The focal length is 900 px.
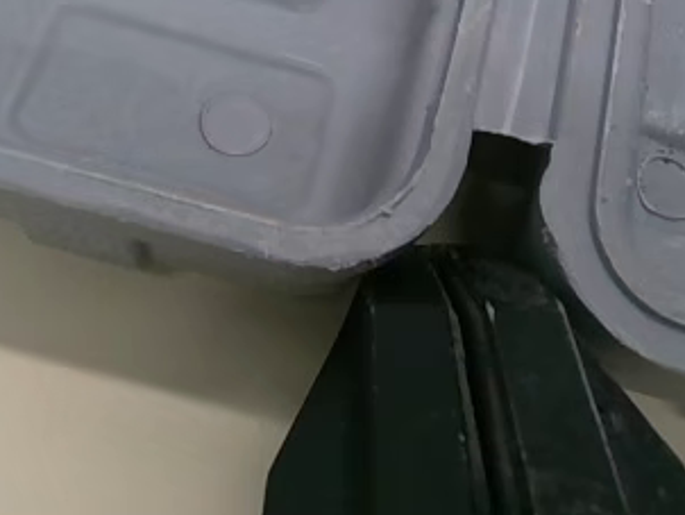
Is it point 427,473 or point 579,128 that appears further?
point 579,128

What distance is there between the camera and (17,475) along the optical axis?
0.095 metres

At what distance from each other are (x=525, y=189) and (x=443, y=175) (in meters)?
0.013

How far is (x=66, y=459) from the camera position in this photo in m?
0.095

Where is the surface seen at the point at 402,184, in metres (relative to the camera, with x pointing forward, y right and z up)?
(0.079, 0.005, 0.006)

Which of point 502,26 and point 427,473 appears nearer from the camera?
point 427,473

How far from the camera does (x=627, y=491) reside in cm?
6.2

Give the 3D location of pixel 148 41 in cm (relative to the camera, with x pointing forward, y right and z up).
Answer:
(9.8, -2.1, 2.4)

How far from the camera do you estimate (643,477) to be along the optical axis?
6.3cm

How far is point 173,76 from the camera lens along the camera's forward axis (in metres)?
0.097

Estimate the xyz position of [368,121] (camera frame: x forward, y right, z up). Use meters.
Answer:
(0.097, 0.003, 0.015)

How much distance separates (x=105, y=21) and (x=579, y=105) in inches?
2.07

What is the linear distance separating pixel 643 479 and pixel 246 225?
37mm

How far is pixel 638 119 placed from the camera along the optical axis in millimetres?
86

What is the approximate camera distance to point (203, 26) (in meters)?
0.100

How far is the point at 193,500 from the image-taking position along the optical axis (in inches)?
3.75

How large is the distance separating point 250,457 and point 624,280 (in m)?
0.044

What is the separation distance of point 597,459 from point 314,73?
55 mm

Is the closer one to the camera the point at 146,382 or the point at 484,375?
the point at 484,375

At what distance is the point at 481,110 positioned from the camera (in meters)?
0.084
